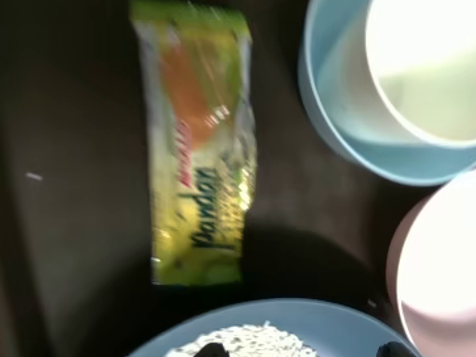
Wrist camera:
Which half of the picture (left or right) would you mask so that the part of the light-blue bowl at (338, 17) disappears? right
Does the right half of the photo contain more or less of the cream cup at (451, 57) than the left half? more
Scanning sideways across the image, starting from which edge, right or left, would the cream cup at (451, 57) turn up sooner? right
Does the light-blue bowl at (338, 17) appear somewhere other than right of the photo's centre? no
